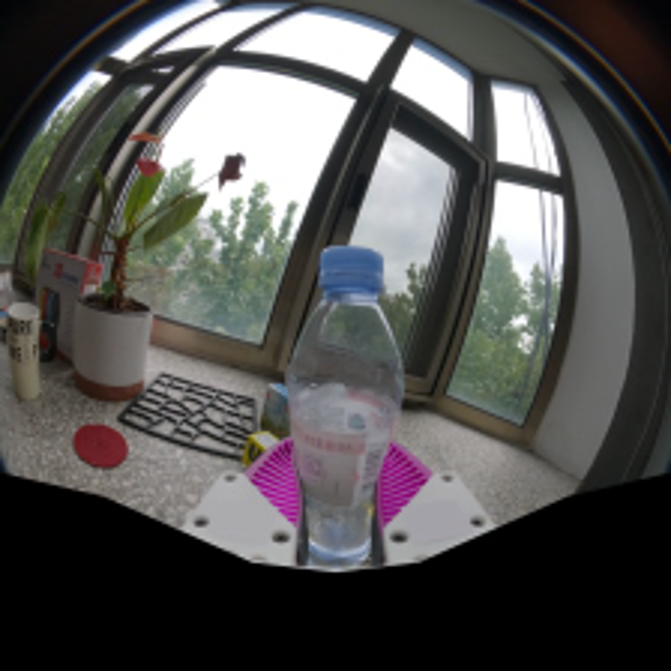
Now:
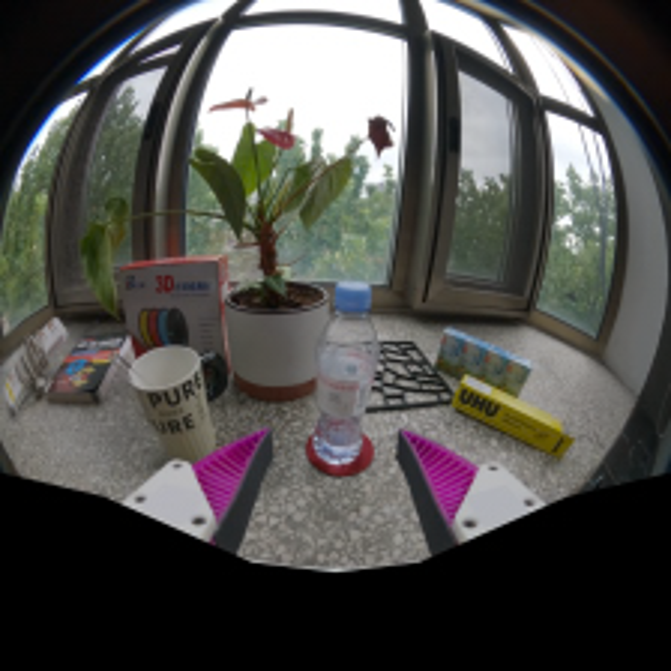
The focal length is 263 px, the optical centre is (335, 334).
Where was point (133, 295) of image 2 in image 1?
[42, 272]
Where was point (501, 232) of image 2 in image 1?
[407, 307]
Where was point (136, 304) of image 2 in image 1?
[41, 281]
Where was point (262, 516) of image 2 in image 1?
[28, 446]
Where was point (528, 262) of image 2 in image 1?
[436, 341]
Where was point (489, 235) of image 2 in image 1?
[390, 308]
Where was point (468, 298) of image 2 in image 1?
hidden
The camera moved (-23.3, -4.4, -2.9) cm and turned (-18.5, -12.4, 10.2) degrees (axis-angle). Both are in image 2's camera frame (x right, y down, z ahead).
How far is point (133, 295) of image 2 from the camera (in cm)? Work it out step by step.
In image 1: (42, 272)
Lens distortion: too large to triangulate
Depth by eye ≈ 35.3 cm
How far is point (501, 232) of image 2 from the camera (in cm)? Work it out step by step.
In image 1: (407, 307)
Lens distortion: too large to triangulate
Depth by eye ≈ 78.0 cm
